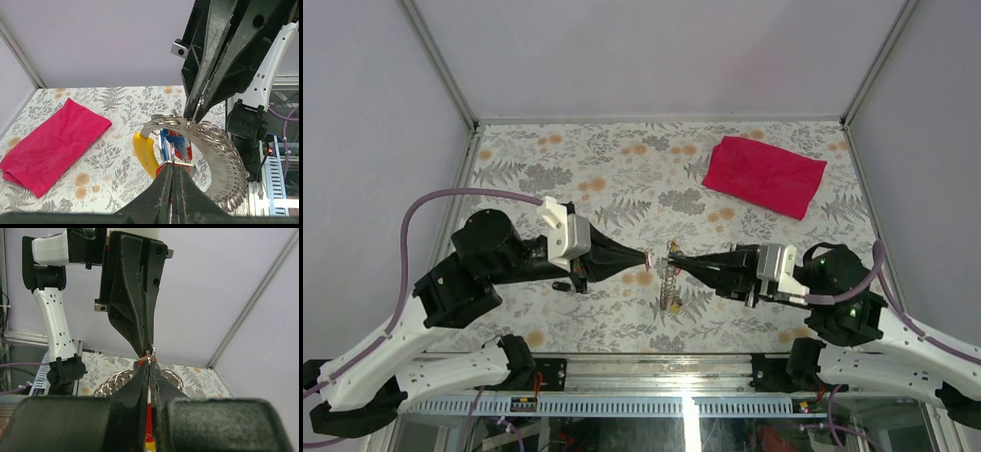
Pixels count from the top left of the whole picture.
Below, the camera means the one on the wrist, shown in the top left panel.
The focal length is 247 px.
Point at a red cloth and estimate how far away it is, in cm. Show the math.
Position in the image: (52, 145)
Edge pixels: (16, 183), (88, 109)
Size in the image = √((88 − 16)² + (183 − 109)²) = 103 px
True size ≈ 29.9 cm
Distance from the camera = focal length × true size / size in the image = 247 × 29.9 / 103 = 71.7 cm
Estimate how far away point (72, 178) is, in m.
0.647
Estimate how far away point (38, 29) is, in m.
0.799
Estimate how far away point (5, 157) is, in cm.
68.7
